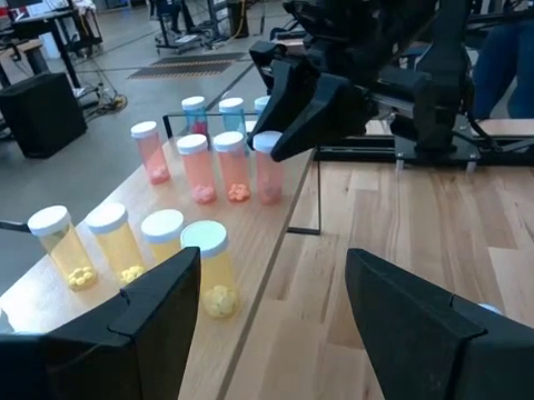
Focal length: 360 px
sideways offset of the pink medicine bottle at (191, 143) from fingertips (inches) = left by 2
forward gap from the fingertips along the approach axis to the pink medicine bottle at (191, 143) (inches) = 9
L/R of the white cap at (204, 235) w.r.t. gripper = left
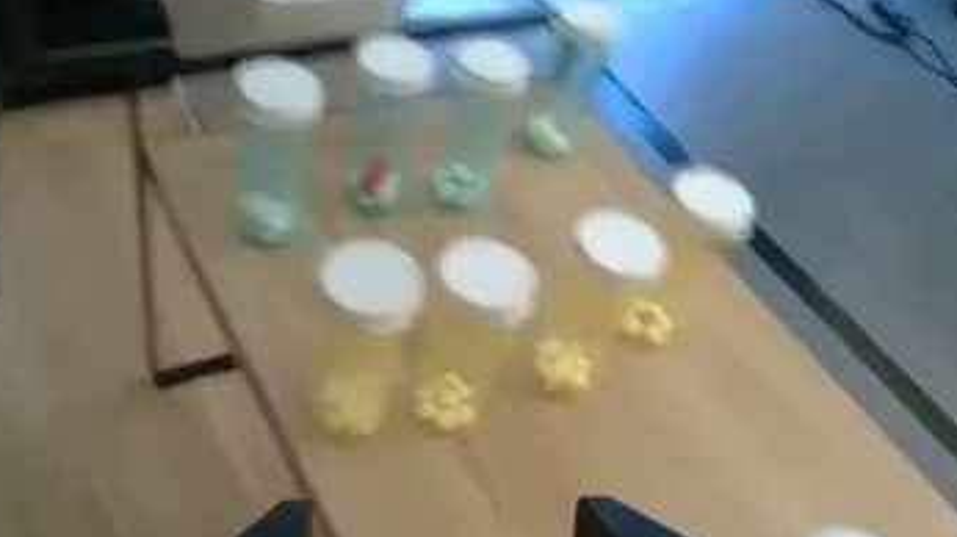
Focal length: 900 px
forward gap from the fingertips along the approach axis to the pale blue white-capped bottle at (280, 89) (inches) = 8
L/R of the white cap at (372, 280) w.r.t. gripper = left
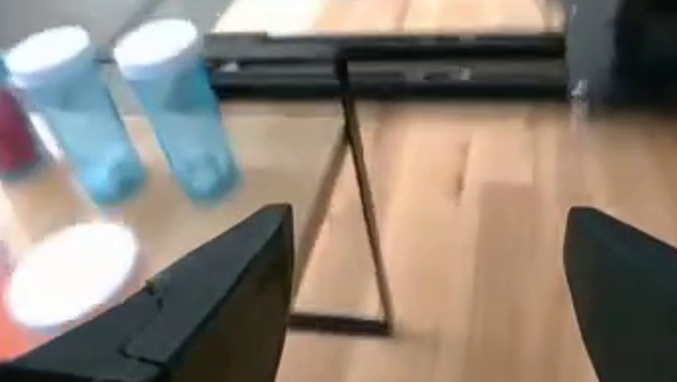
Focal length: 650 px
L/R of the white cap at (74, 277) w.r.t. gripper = left
